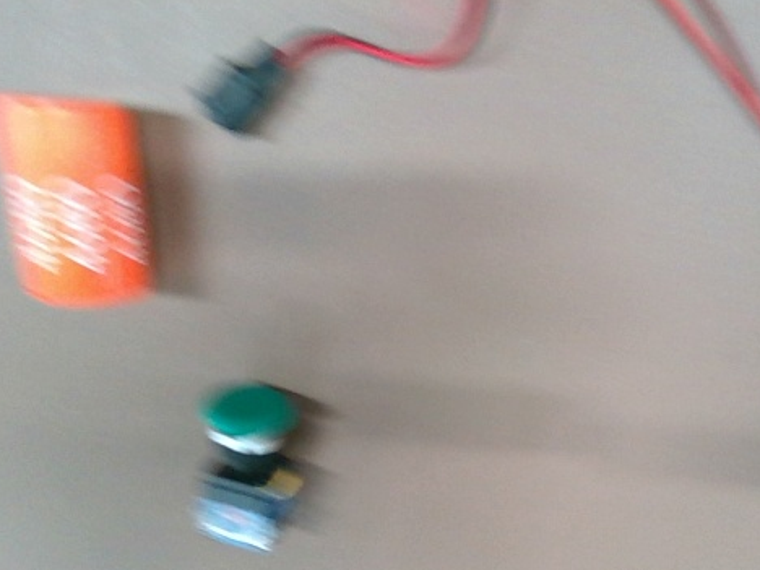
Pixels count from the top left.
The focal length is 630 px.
If you ran np.flipud on the photo, which side would the green-capped button near [237, 411] appear on, right or left?
Answer: left
After rotating this photo by 360 degrees, is the orange numbered cylinder near [69, 156] to the left or right of the green-capped button near [237, 411]?
Answer: left
Which of the orange numbered cylinder near [69, 156] or the green-capped button near [237, 411] has the larger y coordinate if y increases upward in the image?
Answer: the orange numbered cylinder
Trimming one side off the image so that the orange numbered cylinder near [69, 156] stays in, which side goes, the left or right?
Answer: right
